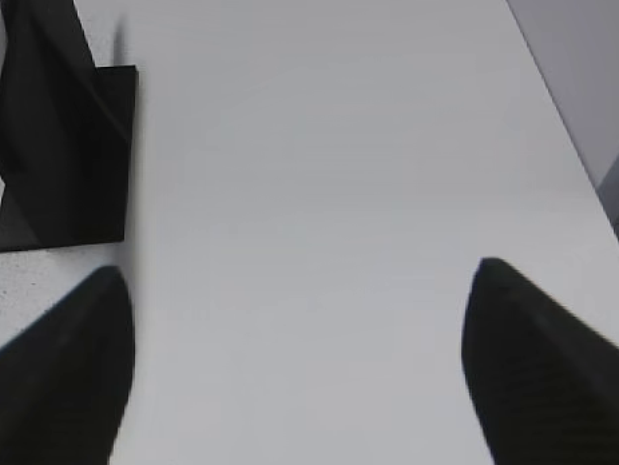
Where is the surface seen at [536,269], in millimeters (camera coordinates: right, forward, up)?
(139, 405, -22)

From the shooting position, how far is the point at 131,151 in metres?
0.451

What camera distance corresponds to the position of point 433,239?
0.415 meters

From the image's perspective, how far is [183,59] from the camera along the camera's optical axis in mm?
503

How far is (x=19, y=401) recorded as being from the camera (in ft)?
0.257

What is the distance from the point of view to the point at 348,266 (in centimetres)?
40.4

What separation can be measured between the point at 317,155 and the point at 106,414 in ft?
1.170

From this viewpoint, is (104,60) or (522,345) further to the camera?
(104,60)

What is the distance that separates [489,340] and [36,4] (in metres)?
0.339

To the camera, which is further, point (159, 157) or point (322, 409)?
point (159, 157)

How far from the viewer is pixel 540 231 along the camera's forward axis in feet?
1.378

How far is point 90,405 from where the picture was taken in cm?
10.0

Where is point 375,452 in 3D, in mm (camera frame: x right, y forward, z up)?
(33, 346, -111)

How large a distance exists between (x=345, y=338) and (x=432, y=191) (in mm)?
121

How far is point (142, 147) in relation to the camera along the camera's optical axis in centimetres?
45.4

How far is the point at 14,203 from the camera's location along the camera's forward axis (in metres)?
0.420

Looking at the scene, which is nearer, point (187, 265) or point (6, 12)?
point (6, 12)

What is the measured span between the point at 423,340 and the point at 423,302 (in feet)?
0.077

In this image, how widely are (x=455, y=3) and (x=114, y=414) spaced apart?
51.0cm

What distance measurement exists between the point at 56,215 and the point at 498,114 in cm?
30.8

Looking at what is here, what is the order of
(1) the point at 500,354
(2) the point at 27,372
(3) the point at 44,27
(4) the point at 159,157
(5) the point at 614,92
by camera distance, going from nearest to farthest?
(2) the point at 27,372 < (1) the point at 500,354 < (3) the point at 44,27 < (5) the point at 614,92 < (4) the point at 159,157

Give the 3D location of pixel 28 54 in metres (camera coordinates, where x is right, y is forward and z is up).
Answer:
(-0.150, 0.347, 0.096)

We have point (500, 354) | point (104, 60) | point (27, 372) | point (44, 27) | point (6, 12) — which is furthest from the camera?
point (104, 60)
